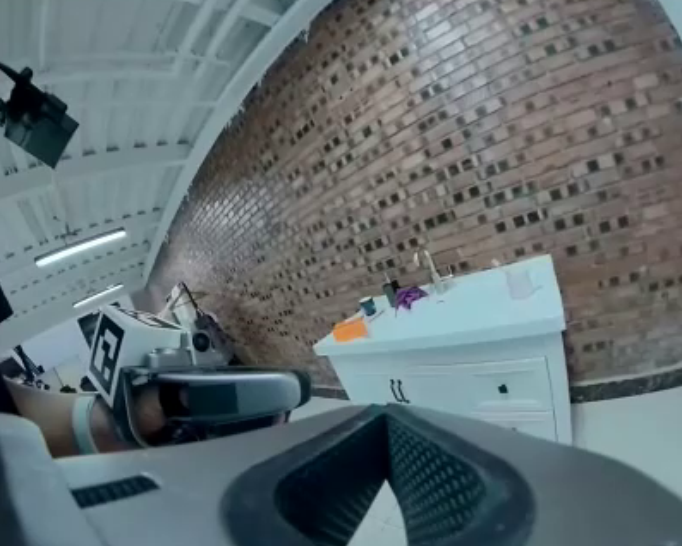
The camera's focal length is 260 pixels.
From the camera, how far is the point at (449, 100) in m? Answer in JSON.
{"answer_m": 0.9}
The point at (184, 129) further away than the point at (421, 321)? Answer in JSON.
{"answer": true}
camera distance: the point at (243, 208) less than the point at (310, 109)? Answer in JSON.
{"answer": false}
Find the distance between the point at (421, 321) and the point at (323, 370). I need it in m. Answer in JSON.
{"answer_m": 1.4}
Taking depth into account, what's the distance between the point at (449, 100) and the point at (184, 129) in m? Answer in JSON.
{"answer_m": 2.7}
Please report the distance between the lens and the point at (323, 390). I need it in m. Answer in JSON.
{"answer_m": 2.2}
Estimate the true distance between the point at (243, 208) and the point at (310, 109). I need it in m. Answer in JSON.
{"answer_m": 1.0}
